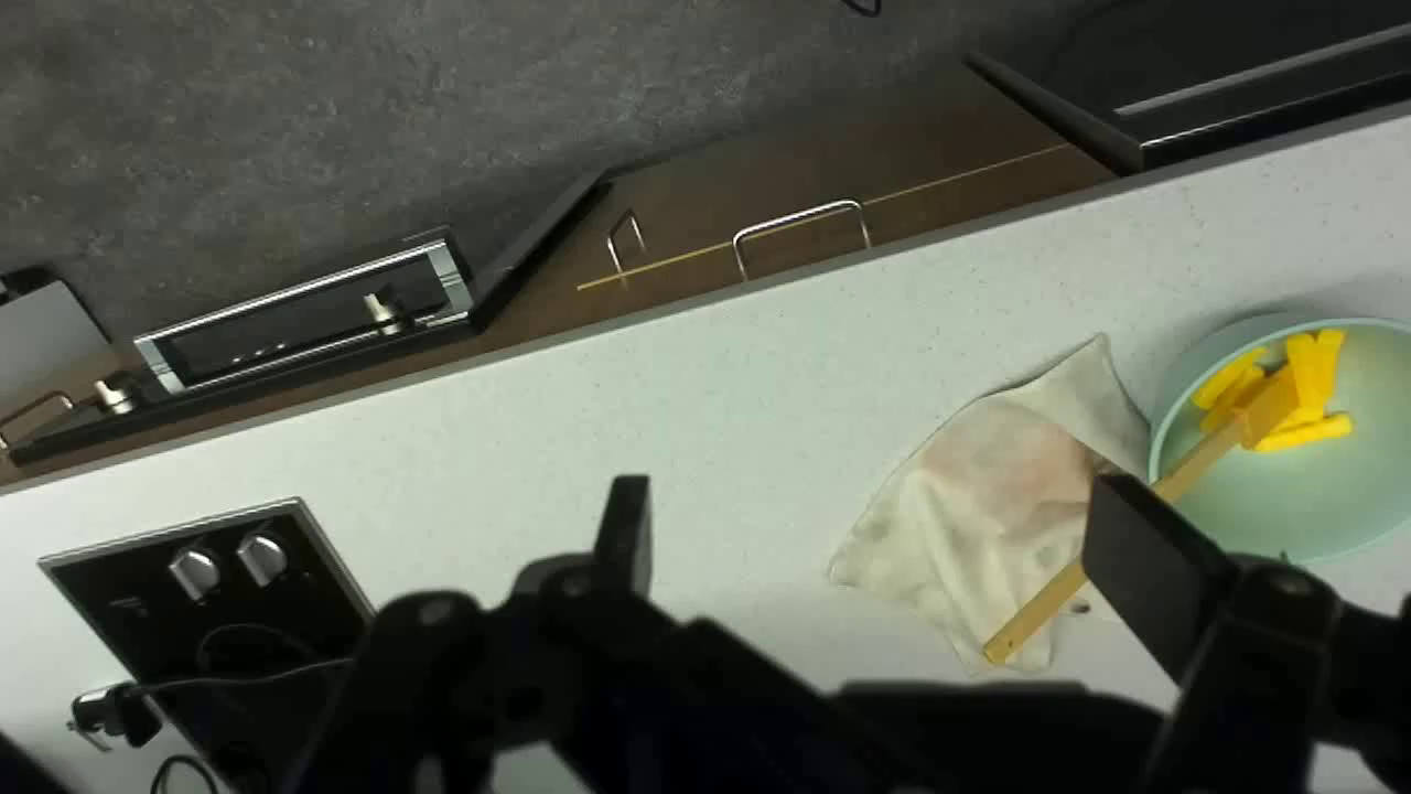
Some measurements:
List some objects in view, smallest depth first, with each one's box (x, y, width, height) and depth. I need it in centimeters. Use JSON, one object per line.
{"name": "yellow food stick", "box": [1316, 329, 30, 70], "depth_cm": 50.4}
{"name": "yellow food stick", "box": [1285, 333, 46, 83], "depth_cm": 51.2}
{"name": "wooden spatula", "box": [983, 366, 316, 299], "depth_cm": 51.3}
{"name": "yellow food stick", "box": [1200, 364, 65, 70], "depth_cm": 53.0}
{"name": "yellow food stick", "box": [1254, 412, 100, 40], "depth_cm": 53.1}
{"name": "yellow food stick", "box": [1192, 346, 76, 64], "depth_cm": 53.8}
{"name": "light green bowl", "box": [1149, 312, 262, 252], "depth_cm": 53.8}
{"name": "white cloth", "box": [828, 335, 321, 337], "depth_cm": 61.2}
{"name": "black cooktop", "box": [41, 500, 330, 294], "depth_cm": 76.5}
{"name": "brown cabinet drawer", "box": [556, 65, 555, 218], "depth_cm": 79.9}

